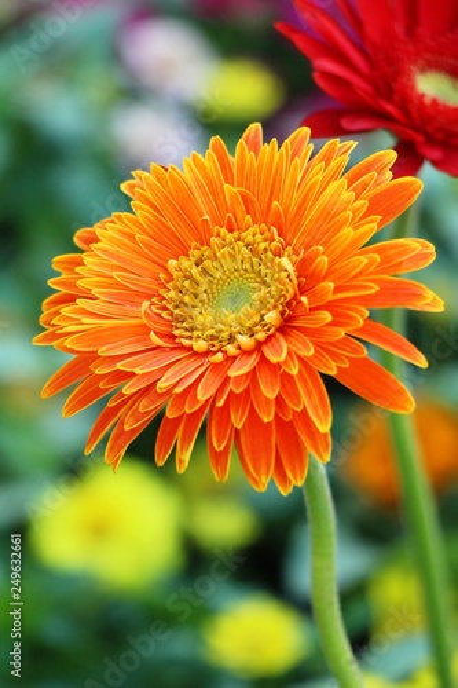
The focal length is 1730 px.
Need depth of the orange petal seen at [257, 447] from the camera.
About 36.7cm

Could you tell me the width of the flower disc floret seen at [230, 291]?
About 3.3cm

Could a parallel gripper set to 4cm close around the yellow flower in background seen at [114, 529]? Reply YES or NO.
NO

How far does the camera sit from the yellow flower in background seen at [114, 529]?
About 71.0cm

